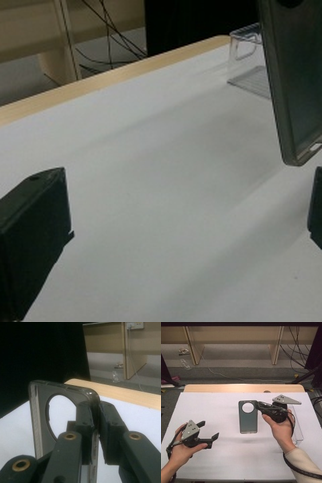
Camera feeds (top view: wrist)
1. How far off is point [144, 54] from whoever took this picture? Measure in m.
Depth: 2.058 metres.
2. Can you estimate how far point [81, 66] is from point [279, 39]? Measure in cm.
Looks like 212.3 centimetres.
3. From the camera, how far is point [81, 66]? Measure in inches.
Roughly 83.0 inches.
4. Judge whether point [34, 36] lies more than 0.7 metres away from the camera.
Yes
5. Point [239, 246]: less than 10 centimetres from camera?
No
